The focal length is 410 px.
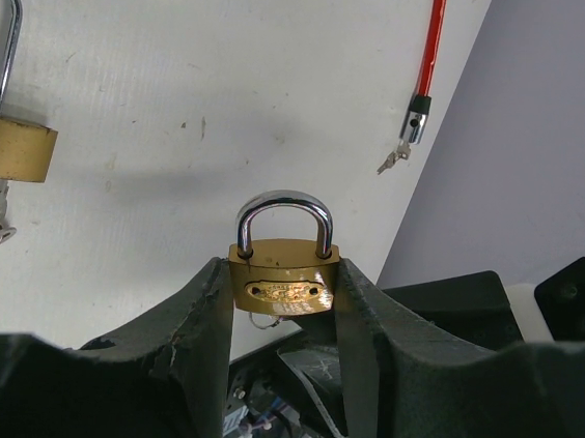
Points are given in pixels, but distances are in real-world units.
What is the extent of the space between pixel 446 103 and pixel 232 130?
0.45 metres

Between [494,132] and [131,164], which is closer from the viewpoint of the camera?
[131,164]

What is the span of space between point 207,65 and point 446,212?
0.55 m

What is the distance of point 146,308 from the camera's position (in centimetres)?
29.6

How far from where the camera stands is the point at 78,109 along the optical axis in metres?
0.20

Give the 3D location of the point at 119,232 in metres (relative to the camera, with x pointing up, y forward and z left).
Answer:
(-0.008, 0.251, 0.108)

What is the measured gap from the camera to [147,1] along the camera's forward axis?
0.20 meters

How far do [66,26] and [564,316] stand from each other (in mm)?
281

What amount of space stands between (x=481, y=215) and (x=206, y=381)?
0.66 metres

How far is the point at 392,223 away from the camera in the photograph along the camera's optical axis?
0.65 meters

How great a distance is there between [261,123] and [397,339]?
0.854ft

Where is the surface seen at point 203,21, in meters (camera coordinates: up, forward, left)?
(0.117, 0.236, 0.052)

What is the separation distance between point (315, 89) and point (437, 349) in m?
0.31

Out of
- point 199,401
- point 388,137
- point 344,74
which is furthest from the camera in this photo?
point 388,137

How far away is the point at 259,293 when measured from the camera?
0.13 metres

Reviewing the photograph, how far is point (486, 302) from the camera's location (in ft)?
0.68

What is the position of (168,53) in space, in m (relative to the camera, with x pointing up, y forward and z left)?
(0.094, 0.227, 0.070)

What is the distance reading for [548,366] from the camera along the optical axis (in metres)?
0.03

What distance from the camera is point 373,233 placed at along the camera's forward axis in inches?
24.01

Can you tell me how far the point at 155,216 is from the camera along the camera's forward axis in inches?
10.53

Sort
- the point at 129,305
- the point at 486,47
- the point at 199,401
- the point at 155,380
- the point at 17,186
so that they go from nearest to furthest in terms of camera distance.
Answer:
the point at 155,380 → the point at 199,401 → the point at 17,186 → the point at 129,305 → the point at 486,47

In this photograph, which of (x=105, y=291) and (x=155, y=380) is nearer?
(x=155, y=380)

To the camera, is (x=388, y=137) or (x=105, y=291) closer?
(x=105, y=291)
